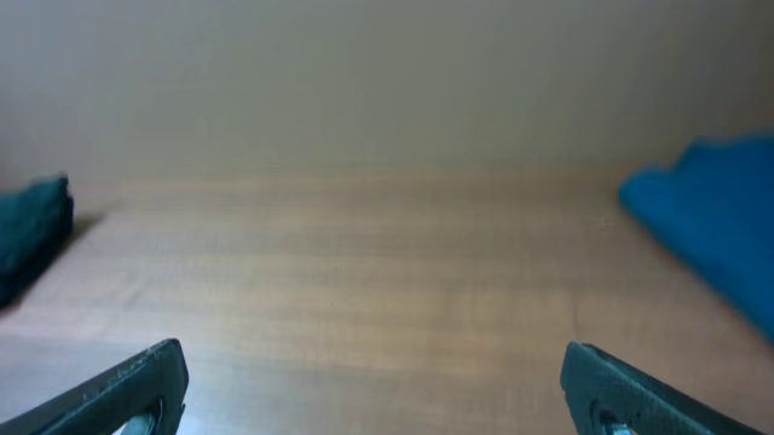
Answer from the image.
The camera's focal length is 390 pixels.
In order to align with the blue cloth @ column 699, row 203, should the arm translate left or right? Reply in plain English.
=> Relative to the gripper, the blue cloth @ column 699, row 203 is on the right.
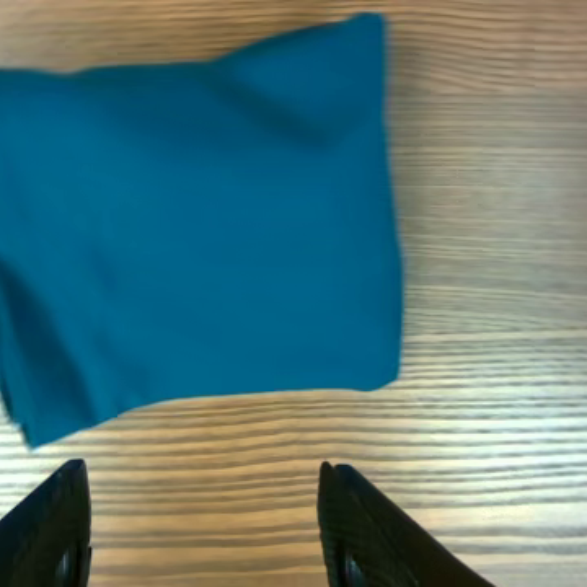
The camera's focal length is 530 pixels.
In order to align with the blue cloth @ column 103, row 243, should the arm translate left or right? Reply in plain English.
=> Relative to the gripper, the blue cloth @ column 103, row 243 is on the left.
